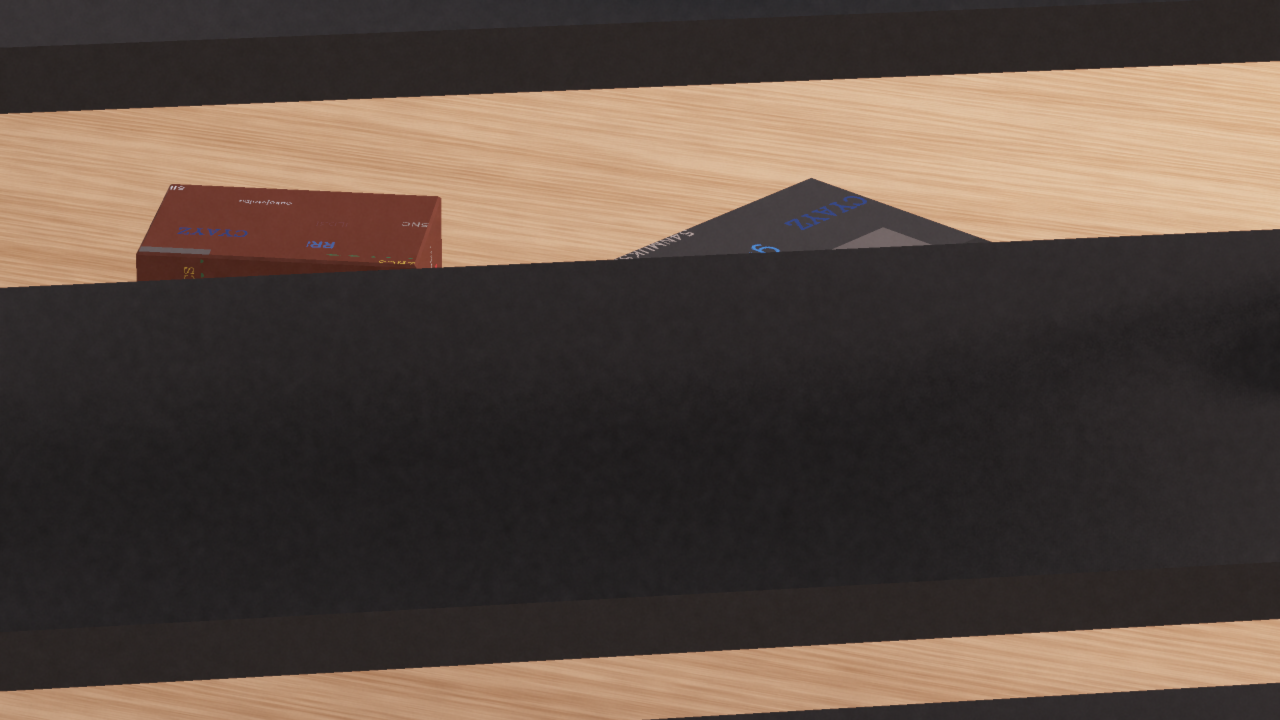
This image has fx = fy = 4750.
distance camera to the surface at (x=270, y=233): 136.7 centimeters
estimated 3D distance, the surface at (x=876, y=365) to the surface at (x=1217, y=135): 55.1 centimeters
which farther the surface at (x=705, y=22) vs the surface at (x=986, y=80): the surface at (x=986, y=80)
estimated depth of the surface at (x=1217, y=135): 165.2 centimeters
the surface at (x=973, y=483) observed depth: 106.9 centimeters
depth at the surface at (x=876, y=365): 112.6 centimeters
